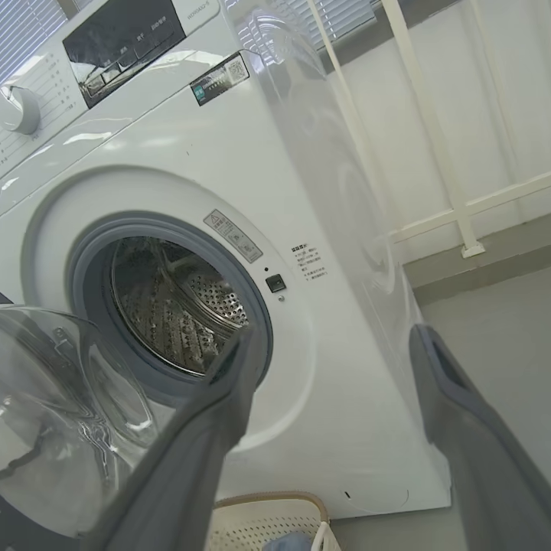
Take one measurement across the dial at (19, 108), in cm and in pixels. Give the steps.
Real size ≈ 5.2 cm
Edge pixels: (15, 131), (23, 88)
Size in the image = sqrt((23 - 15)^2 + (131 - 88)^2) = 44 px
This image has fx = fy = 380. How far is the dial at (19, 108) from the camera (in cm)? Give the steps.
Distance from the camera = focal length * real size / size in the image = 380 * 5.2 / 44 = 44.9 cm
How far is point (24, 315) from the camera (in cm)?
42.8
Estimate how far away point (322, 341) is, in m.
0.489
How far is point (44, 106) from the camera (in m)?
0.455
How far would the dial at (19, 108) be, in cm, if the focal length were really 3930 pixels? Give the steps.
Distance from the camera = focal length * real size / size in the image = 3930 * 5.2 / 44 = 464.5 cm
